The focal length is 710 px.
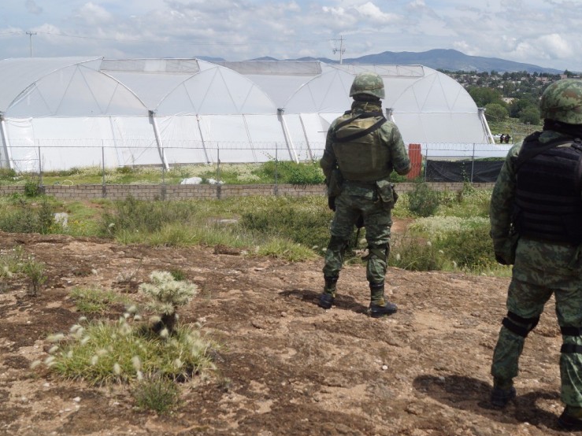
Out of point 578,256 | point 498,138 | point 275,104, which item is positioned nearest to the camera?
point 578,256

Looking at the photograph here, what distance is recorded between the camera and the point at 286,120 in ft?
92.2

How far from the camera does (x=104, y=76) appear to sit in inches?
1023

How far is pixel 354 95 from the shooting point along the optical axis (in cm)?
575

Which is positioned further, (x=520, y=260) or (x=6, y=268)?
(x=6, y=268)

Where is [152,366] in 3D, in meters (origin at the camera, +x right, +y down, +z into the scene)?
(-0.80, 0.86, 4.09)

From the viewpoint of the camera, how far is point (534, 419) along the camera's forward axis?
3979 millimetres

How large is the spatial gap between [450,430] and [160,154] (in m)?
21.7

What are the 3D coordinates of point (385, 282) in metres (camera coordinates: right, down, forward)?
(0.96, 0.66, 7.13)

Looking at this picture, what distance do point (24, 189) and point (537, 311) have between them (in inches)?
650

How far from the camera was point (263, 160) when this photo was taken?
26216 millimetres

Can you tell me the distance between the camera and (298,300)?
6050 mm

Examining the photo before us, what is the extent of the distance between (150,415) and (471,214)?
1395 cm

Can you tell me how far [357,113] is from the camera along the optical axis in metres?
5.75

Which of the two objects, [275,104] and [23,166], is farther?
[275,104]

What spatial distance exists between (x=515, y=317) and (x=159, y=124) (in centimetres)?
2242

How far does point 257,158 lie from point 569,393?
2268 cm

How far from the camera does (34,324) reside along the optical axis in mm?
4945

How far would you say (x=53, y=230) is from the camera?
33.2 feet

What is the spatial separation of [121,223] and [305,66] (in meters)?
24.7

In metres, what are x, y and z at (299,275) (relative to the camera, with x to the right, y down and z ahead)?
(0.09, 0.58, 7.17)

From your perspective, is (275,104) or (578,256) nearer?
(578,256)

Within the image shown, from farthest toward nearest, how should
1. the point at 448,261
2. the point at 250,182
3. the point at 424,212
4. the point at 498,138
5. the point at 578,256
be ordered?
the point at 498,138 > the point at 250,182 > the point at 424,212 > the point at 448,261 > the point at 578,256
